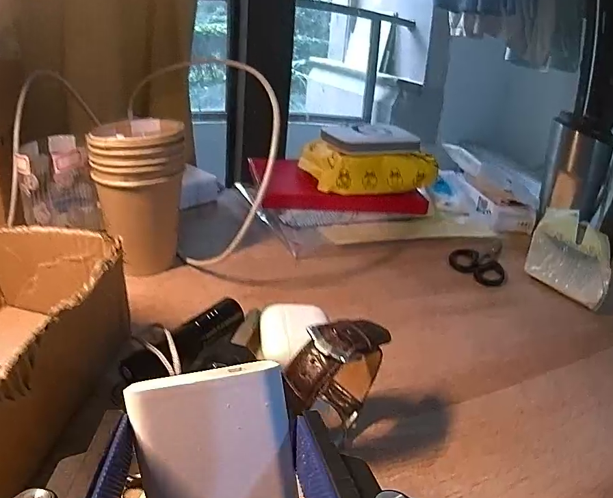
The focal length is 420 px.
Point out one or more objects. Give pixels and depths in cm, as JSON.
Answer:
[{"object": "table", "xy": [491, 477], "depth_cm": 19.1}, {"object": "white charger", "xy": [217, 453], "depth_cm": 10.3}]

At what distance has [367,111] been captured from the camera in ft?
7.424

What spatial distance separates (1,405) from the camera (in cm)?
11.6

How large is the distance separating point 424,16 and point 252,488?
7.849 feet

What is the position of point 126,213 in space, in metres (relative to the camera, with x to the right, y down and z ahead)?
(-0.126, -0.028, 0.281)

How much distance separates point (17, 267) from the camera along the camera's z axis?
0.231 meters

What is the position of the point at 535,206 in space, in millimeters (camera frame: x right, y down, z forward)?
(293, -61, 479)

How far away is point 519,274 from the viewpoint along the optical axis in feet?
1.300

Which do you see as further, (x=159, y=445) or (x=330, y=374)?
(x=330, y=374)

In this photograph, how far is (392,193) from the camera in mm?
434

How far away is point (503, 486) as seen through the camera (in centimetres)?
18.6

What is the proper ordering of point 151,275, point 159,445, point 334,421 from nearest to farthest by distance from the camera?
point 159,445, point 334,421, point 151,275

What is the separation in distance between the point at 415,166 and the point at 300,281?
187 mm

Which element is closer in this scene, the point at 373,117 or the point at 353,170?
the point at 353,170

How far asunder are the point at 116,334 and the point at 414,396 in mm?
181

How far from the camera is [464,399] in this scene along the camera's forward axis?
0.241m

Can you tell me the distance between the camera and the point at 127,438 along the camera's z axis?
9.7 cm

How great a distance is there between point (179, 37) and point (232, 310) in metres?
0.287
